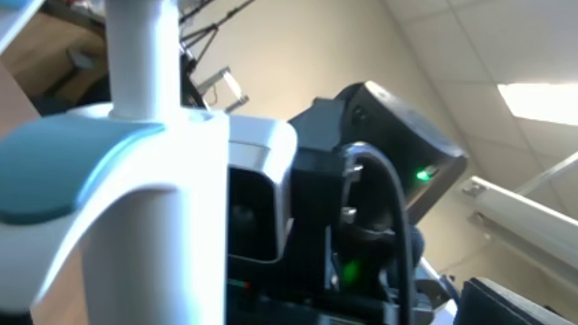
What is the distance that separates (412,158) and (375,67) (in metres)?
3.892

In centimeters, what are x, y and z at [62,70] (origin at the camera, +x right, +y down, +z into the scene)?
(-82.6, -33.5, 152.0)

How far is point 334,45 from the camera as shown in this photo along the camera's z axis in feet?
12.407

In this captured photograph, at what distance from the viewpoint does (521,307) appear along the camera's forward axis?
8.1 cm

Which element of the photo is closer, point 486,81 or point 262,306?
point 262,306

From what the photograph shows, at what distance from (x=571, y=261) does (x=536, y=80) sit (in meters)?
1.185

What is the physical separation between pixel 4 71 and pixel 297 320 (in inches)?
35.00

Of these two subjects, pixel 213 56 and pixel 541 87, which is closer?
pixel 541 87

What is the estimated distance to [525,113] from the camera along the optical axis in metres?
3.297

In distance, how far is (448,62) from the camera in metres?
3.749

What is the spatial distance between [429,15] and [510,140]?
45.96 inches

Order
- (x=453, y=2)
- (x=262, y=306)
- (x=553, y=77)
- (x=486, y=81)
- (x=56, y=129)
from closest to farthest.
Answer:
(x=56, y=129) < (x=262, y=306) < (x=553, y=77) < (x=453, y=2) < (x=486, y=81)

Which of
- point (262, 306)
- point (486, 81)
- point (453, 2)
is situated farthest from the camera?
point (486, 81)

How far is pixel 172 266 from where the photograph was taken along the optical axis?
0.072 m

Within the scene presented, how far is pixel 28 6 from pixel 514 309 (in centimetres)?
57.5

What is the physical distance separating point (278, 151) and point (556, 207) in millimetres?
4146

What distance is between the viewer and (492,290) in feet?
0.292

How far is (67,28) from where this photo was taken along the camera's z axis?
1.404 metres

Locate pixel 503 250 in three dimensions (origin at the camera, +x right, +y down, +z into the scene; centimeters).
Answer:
(188.9, 77.8, 427.1)

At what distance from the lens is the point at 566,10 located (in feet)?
8.246

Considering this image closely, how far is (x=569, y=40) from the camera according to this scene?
263.2 centimetres

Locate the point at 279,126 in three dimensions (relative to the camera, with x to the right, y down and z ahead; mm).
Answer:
(-3, -11, 134)
